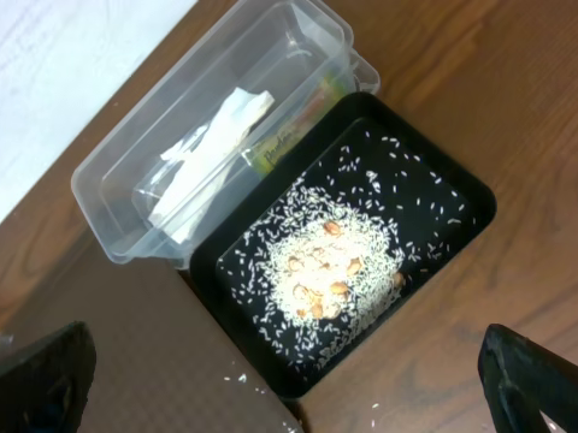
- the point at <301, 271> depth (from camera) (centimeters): 41.7
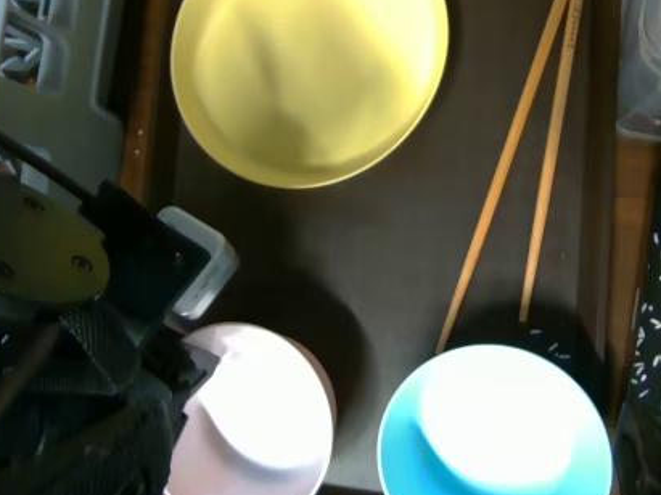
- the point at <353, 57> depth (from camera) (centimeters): 34.3
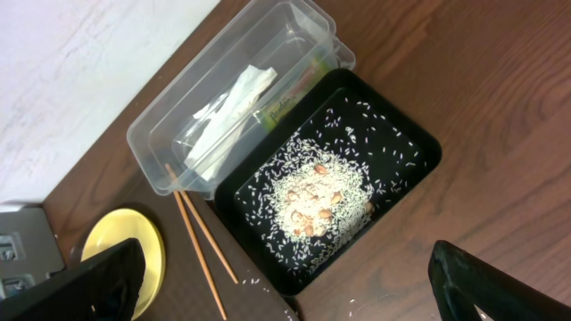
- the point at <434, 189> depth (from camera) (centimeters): 36.0
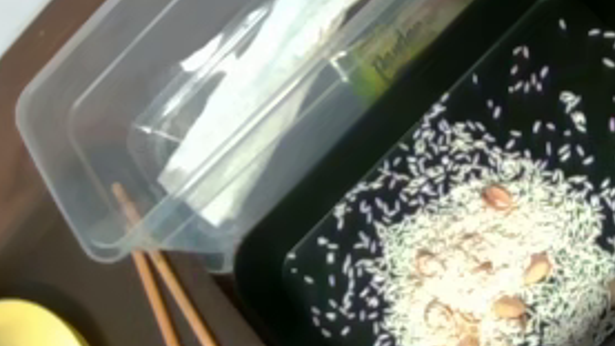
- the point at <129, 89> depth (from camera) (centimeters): 54.5
